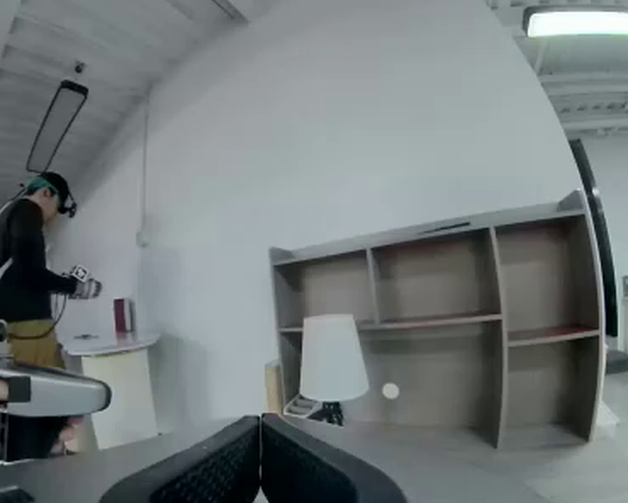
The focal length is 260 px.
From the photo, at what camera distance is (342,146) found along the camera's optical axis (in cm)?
91.9

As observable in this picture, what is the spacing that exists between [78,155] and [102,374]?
2.494m

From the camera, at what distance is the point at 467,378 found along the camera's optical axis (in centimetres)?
65.9

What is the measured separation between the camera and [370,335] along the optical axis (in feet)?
2.589

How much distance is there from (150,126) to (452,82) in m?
1.791

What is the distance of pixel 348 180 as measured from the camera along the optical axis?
35.24 inches

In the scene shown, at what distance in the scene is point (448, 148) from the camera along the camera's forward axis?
0.773 meters

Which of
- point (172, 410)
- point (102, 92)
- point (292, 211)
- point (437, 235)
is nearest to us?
point (437, 235)

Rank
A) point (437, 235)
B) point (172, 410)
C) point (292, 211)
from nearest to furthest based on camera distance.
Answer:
point (437, 235) → point (292, 211) → point (172, 410)

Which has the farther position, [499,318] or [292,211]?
[292,211]

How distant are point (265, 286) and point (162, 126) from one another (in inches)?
52.89

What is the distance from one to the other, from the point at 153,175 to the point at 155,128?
38.7cm

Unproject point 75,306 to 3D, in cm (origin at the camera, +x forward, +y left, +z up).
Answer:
(184.6, 234.5, -49.1)

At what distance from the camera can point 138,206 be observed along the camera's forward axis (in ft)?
4.757

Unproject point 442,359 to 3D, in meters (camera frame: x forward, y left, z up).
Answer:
(0.697, -0.389, -0.307)

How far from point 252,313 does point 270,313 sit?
0.091 metres

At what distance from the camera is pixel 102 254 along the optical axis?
162.7cm

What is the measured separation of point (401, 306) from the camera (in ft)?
2.522

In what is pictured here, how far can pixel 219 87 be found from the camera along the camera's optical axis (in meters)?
1.249

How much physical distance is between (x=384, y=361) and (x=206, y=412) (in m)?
0.904

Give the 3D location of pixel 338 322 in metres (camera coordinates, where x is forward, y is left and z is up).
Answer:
(0.538, -0.055, -0.150)

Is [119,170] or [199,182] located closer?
[199,182]

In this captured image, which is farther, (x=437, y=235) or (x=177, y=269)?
(x=177, y=269)
